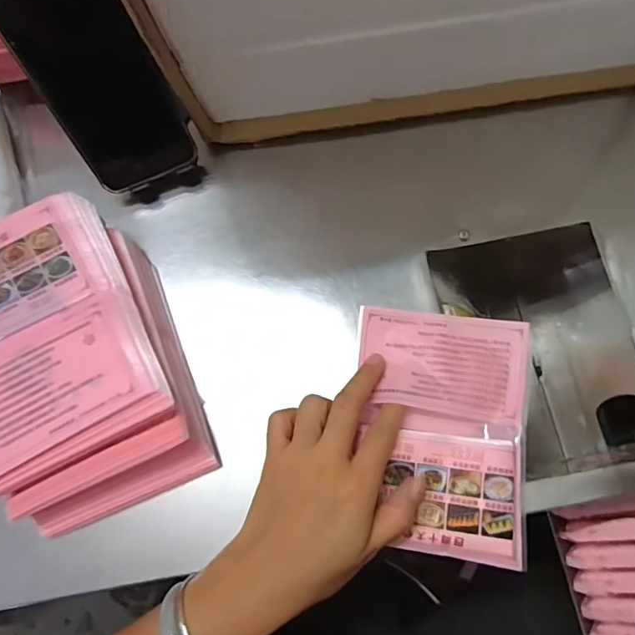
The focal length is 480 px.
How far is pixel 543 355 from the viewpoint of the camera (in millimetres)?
497

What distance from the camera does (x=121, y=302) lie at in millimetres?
331

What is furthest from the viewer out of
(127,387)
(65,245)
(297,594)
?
(65,245)

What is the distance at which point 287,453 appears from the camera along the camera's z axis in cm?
30.7

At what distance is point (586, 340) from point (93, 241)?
1.471 feet

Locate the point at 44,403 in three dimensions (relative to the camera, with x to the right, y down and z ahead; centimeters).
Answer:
(-17.4, 5.5, 30.9)

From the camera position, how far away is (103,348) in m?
0.315

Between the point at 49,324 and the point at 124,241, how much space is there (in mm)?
79

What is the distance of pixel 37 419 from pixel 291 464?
16.3cm

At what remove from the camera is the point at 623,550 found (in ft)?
1.208

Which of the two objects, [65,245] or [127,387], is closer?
[127,387]

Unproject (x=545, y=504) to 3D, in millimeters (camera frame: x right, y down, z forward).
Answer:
(147, 122, 308)

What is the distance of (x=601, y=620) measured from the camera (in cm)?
37.3

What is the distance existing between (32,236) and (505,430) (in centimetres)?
34.9

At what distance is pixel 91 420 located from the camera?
0.305 m

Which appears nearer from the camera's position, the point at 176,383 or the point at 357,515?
the point at 357,515

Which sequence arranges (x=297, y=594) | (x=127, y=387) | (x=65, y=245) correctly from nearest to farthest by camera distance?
(x=297, y=594)
(x=127, y=387)
(x=65, y=245)

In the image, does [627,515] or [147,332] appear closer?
[147,332]

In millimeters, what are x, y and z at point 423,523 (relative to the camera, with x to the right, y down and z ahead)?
(67, 131, 302)

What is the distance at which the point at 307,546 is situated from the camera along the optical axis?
273 mm

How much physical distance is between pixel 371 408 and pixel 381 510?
6.8 centimetres

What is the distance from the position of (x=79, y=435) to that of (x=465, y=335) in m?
0.266

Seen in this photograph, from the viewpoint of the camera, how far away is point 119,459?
12.19 inches
